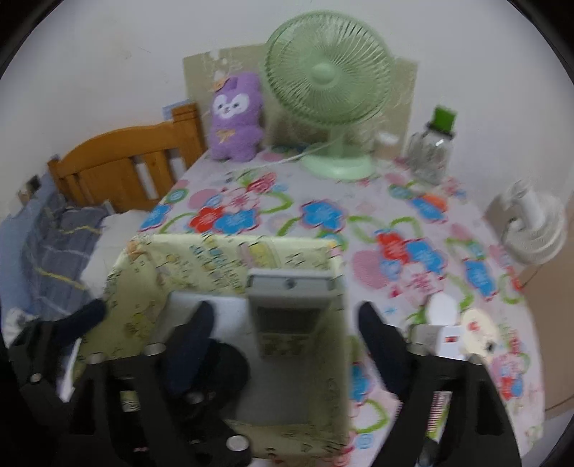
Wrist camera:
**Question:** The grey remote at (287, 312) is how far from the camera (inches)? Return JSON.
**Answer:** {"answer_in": 4.6}

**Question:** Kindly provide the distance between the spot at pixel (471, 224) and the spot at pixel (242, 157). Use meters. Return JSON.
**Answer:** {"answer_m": 0.530}

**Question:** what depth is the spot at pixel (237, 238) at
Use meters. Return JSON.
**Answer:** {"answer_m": 0.178}

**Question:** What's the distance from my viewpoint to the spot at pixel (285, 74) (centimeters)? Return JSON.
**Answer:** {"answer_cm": 27.7}

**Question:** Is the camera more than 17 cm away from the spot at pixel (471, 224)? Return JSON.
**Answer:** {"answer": true}

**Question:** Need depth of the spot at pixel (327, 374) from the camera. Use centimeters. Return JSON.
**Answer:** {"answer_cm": 13.2}

